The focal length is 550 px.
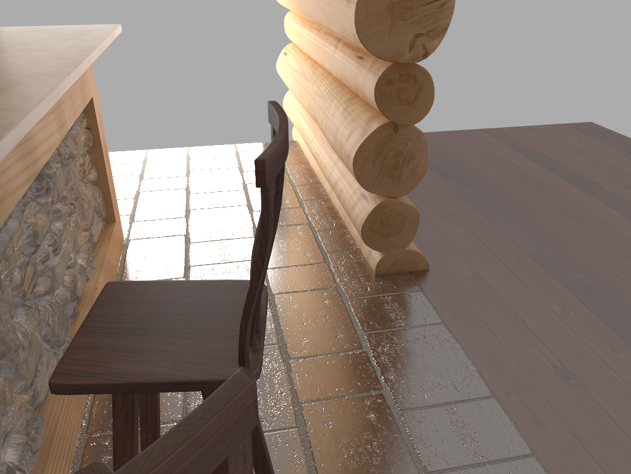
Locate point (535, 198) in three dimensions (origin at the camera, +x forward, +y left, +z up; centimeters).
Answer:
(408, -164, 29)

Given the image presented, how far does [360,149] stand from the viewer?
9.01ft

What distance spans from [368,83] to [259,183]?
1921 mm

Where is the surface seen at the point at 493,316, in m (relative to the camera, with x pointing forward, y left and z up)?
(2.74, -0.90, -0.40)

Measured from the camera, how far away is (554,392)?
2267 millimetres

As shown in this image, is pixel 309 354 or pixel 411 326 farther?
pixel 411 326

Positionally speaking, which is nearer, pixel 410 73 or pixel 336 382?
pixel 336 382

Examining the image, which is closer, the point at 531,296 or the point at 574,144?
the point at 531,296

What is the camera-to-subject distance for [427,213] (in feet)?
12.6

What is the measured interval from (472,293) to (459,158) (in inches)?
88.5

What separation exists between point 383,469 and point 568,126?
16.3 ft

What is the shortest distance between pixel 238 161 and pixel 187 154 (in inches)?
20.6

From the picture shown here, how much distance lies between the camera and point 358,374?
7.76ft

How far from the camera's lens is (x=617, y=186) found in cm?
430

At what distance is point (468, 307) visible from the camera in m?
2.82

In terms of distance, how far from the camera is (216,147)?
5184 mm

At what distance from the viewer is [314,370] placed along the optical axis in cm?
239

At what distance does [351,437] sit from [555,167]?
3513 millimetres

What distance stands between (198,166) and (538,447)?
3538mm

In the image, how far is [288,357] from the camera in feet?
8.11

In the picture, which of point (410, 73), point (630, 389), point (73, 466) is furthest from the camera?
point (410, 73)

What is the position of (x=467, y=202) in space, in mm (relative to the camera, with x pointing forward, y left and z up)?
(4024, -1118, 256)

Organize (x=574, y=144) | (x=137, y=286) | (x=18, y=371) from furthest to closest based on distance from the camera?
(x=574, y=144) > (x=18, y=371) > (x=137, y=286)
